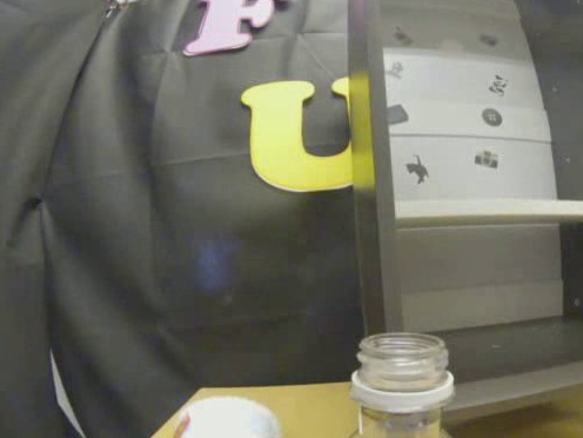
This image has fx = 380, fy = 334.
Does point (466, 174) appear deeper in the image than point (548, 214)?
yes
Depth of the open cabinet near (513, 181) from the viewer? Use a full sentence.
The open cabinet near (513, 181) sits 57.1 cm from the camera.
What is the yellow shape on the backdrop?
It is a large letter U.
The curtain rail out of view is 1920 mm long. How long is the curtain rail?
1920 mm
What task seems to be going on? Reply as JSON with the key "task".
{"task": "handling or opening a bottle"}
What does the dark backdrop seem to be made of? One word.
Fabric
